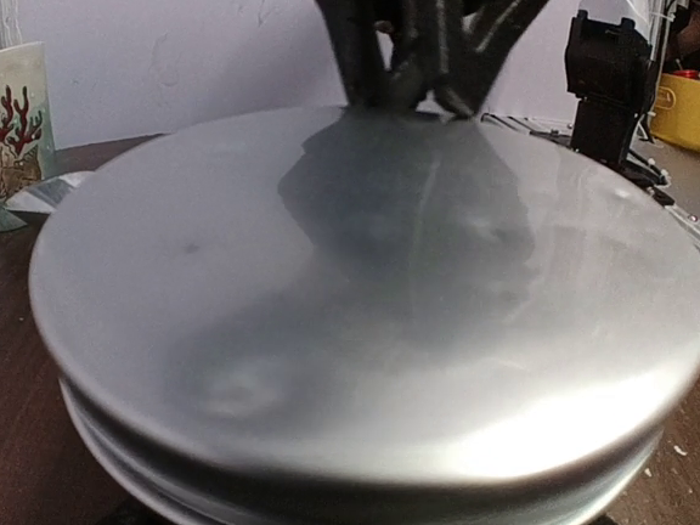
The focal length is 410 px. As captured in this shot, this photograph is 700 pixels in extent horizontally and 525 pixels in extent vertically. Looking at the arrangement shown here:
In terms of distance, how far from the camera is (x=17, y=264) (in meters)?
0.21

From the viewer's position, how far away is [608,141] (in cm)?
33.2

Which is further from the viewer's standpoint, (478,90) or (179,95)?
(179,95)

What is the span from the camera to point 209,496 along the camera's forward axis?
0.03 meters

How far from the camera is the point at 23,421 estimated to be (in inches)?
4.65

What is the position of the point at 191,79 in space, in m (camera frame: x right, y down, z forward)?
(-0.214, -0.248, 0.489)

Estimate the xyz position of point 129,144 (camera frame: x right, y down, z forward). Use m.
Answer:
(-0.269, -0.146, 0.437)

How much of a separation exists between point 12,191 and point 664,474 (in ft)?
1.37

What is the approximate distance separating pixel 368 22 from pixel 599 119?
0.35 metres

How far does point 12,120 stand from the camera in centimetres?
21.7

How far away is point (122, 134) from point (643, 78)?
25.03 inches

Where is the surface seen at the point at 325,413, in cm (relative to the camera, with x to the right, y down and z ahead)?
(-0.2, 1.2, 3.0)

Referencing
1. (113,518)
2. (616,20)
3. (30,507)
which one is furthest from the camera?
(616,20)

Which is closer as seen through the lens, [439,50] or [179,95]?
[439,50]

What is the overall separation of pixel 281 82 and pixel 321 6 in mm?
459

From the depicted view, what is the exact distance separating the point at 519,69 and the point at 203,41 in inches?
17.92

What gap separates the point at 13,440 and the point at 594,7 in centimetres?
49.4

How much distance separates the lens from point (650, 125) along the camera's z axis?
57.7 centimetres

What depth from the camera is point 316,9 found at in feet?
1.52

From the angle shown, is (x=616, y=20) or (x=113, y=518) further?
(x=616, y=20)

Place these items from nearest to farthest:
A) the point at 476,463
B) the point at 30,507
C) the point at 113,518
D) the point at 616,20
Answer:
1. the point at 476,463
2. the point at 113,518
3. the point at 30,507
4. the point at 616,20

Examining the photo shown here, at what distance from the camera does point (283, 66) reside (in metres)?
0.50

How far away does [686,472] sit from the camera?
0.10m
